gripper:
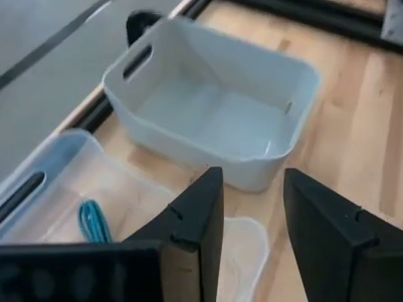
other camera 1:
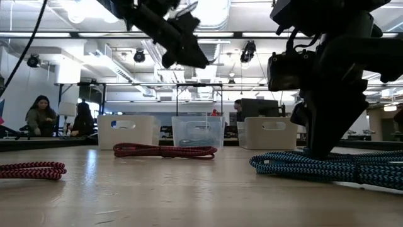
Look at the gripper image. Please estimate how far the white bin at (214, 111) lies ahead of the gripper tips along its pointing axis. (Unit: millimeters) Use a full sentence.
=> The along-axis distance from the fingertips to the white bin at (214, 111) works out to 282 mm.
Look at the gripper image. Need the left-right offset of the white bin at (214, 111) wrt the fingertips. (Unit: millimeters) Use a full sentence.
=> The horizontal offset in the image from the tool tip to the white bin at (214, 111) is 26 mm left.
